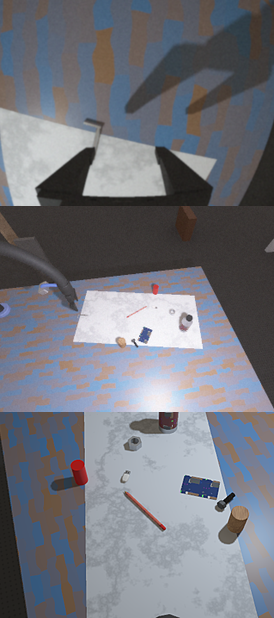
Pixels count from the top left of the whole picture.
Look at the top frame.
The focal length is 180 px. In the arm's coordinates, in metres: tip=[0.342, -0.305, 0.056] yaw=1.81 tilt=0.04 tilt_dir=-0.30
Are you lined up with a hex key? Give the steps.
Hex key: at (97, 131)
Where the gripper would land: (126, 132)
Error right in the image ≈ -0.035 m
Error up in the image ≈ 0.002 m
Image right, in the arm's axes = (cos(yaw), sin(yaw)) = (cos(1.81), sin(1.81)) = (-0.237, 0.972)
Image up, in the arm's axes = (-sin(yaw), cos(yaw)) = (-0.972, -0.237)
Move = error right * image right + error up * image up = -0.035 * (-0.237, 0.972) + 0.002 * (-0.972, -0.237) = (0.006, -0.034) m
Target = tip + move = (0.342, -0.305) + (0.006, -0.034) = (0.348, -0.339) m
Distance to move = sqrt(0.006^2 + (-0.034)^2) = 0.035 m
Lined up (within 0.02 m)? 0.035 >= 0.02, so no
